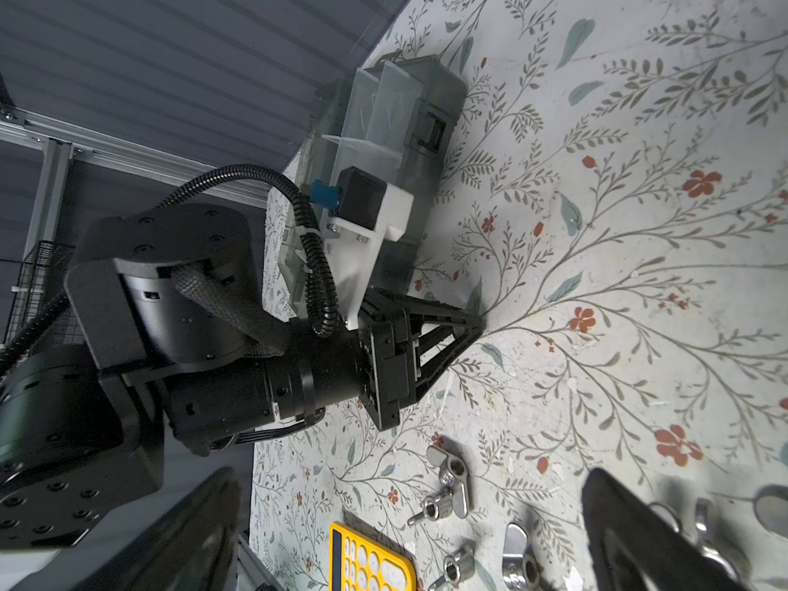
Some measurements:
| axial distance tip to the yellow calculator | 0.12 meters |
| L/R of the yellow calculator w.r.t. gripper | left |
